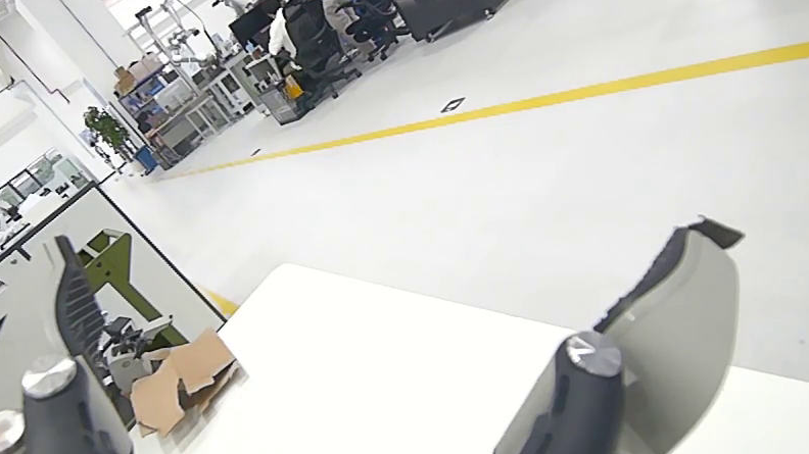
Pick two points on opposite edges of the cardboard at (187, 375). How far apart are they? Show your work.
Physical size ≈ 14.9 cm
Opposite edges: (133, 410), (228, 349)
Apparent size = √((228 - 133)² + (410 - 349)²) = 113 px
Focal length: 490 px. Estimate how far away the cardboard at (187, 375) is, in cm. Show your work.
Depth = focal length × physical size / apparent size = 490 × 14.9 / 113 = 64.6 cm
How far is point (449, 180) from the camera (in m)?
1.91
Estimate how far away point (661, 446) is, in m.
0.08
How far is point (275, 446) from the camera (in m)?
0.50
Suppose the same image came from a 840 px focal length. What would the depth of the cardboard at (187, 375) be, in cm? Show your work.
Depth = focal length × physical size / apparent size = 840 × 14.9 / 113 = 110.8 cm
